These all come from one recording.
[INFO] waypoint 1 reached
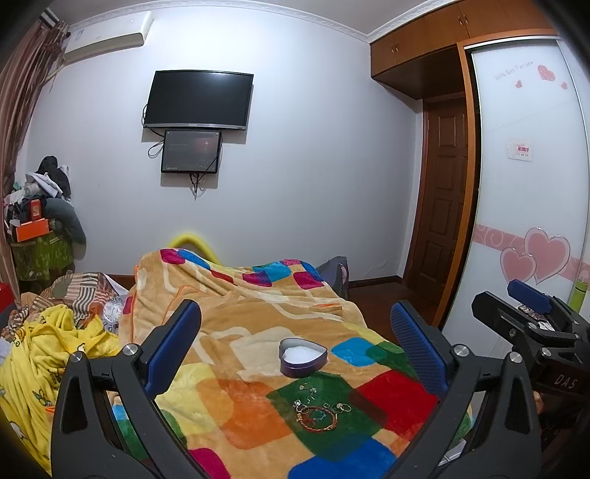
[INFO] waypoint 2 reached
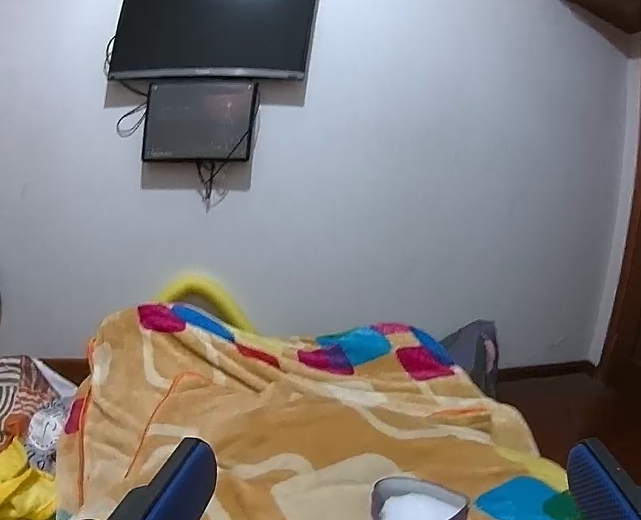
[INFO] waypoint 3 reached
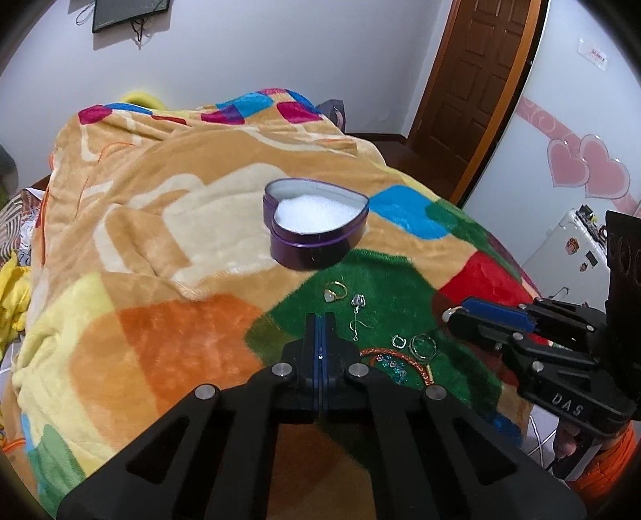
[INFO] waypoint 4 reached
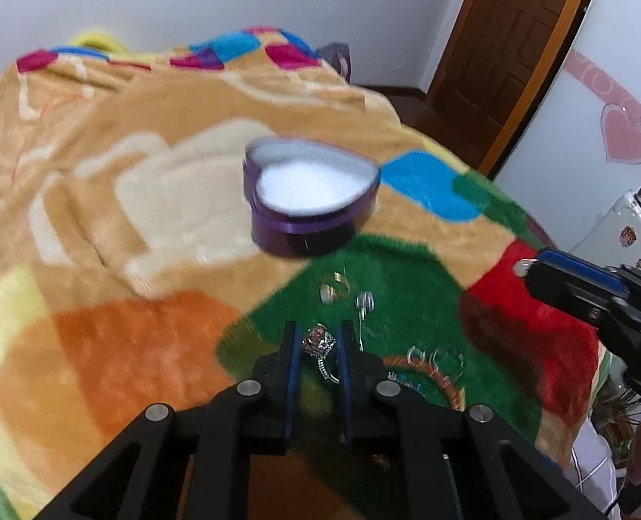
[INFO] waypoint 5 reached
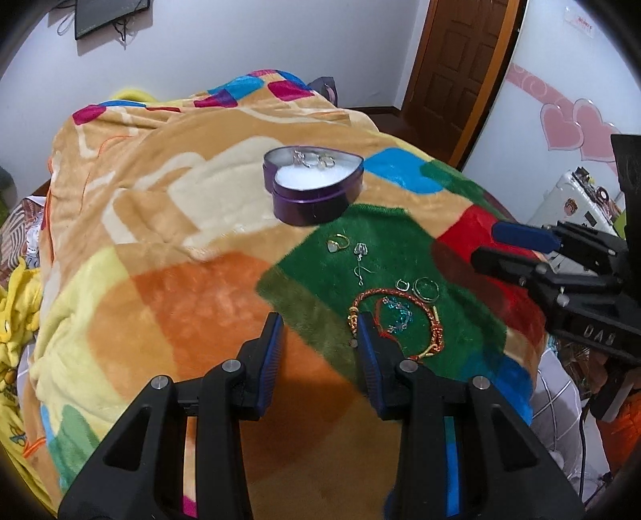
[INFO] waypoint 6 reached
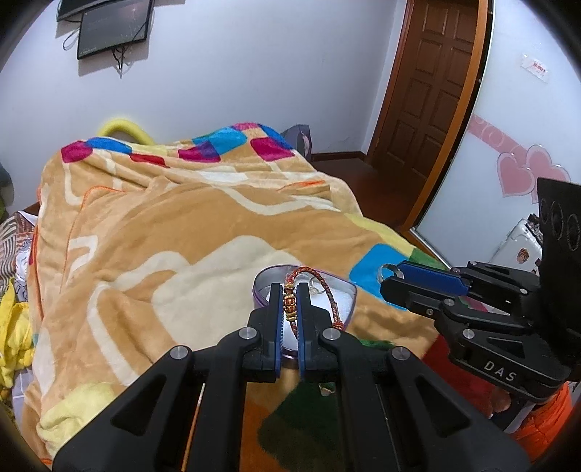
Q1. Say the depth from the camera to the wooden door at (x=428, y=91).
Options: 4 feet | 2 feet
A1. 4 feet

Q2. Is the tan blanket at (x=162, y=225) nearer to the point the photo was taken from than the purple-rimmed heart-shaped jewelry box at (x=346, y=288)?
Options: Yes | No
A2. No

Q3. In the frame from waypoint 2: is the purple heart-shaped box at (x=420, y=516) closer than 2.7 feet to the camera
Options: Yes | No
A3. Yes

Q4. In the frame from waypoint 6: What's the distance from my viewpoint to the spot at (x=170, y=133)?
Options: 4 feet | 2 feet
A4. 4 feet

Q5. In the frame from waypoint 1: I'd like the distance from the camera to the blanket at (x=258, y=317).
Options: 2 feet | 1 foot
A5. 2 feet

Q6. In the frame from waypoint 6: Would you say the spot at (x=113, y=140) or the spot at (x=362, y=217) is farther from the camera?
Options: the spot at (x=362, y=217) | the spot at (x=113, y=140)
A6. the spot at (x=113, y=140)

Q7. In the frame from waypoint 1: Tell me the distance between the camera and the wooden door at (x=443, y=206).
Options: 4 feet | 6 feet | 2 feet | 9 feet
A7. 6 feet

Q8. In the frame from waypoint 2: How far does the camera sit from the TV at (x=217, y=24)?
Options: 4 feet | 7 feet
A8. 4 feet

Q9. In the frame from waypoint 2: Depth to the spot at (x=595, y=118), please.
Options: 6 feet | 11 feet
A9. 6 feet

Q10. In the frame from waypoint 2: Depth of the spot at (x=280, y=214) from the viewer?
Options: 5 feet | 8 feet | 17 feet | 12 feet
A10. 5 feet

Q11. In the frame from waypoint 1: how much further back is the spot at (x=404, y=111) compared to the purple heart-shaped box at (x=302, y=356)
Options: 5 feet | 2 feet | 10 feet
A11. 5 feet

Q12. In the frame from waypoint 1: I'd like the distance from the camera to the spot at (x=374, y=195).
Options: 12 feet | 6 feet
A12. 6 feet

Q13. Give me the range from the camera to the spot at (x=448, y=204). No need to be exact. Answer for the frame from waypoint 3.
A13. 1 foot

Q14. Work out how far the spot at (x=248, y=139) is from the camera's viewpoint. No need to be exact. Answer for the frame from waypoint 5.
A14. 1 foot

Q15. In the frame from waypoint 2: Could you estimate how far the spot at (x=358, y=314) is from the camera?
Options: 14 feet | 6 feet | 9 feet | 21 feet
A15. 6 feet

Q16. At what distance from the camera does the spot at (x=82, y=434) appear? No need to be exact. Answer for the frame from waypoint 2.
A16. 2 feet

